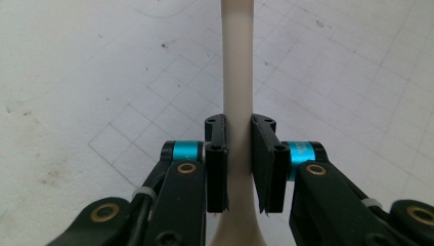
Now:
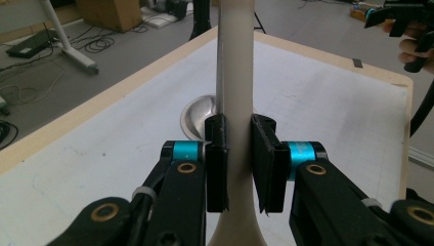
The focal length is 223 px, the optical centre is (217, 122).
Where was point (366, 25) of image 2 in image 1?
out of view
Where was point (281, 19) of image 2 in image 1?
out of view
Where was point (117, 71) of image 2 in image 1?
out of view
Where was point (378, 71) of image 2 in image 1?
out of view
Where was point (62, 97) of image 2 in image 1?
out of view
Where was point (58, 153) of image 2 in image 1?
out of view
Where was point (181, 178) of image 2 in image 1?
on the gripper
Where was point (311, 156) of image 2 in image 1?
on the gripper
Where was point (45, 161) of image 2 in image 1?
out of view
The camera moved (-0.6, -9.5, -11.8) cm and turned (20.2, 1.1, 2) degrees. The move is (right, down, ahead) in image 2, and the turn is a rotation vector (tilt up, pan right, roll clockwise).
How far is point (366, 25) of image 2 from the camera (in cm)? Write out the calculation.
Match in image 1: out of view, so can't triangulate
Estimated depth: about 34.8 cm
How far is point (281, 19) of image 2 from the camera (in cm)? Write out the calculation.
Match in image 1: out of view, so can't triangulate
Estimated depth: about 242.7 cm
